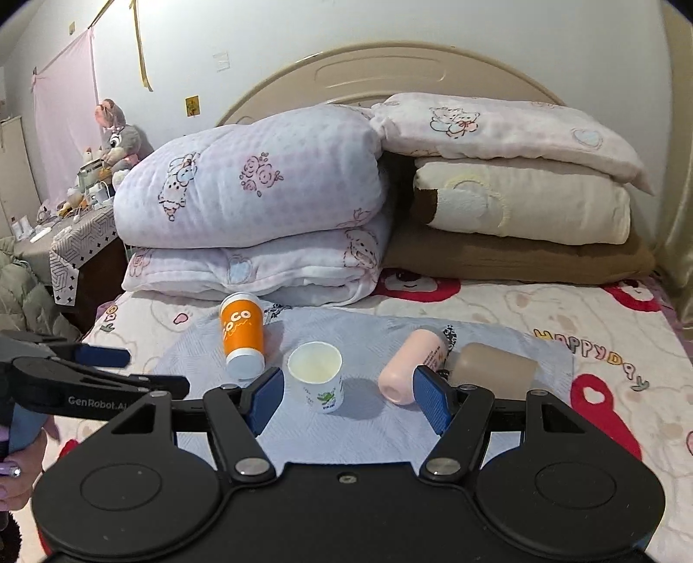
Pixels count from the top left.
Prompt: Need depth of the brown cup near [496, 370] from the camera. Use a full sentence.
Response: From the lens, the brown cup near [496, 370] is about 0.361 meters away.

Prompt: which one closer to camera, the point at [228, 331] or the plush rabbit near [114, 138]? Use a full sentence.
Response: From the camera's viewpoint, the closer of the point at [228, 331] and the plush rabbit near [114, 138] is the point at [228, 331].

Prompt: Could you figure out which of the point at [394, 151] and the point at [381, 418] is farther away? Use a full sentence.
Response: Between the point at [394, 151] and the point at [381, 418], the object deeper in the scene is the point at [394, 151].

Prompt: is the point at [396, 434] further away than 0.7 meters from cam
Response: Nope

